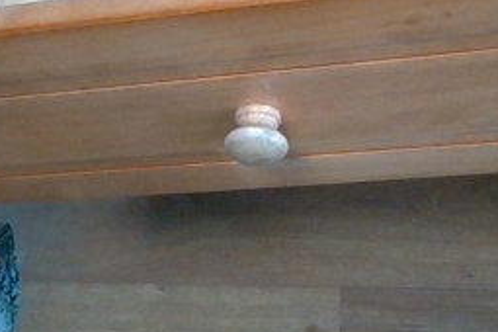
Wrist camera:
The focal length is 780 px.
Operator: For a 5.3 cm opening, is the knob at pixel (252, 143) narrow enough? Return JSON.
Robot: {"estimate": true}
